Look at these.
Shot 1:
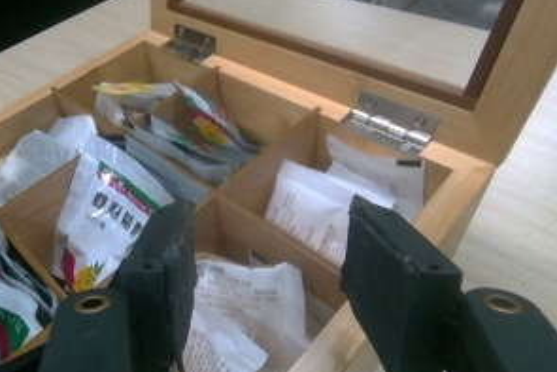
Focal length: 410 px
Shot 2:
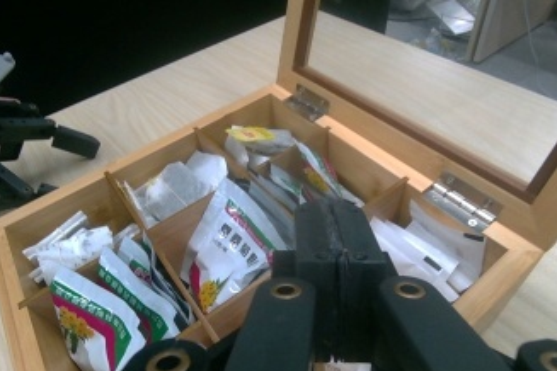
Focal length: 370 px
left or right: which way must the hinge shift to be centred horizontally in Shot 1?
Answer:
right
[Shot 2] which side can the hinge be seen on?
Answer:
right
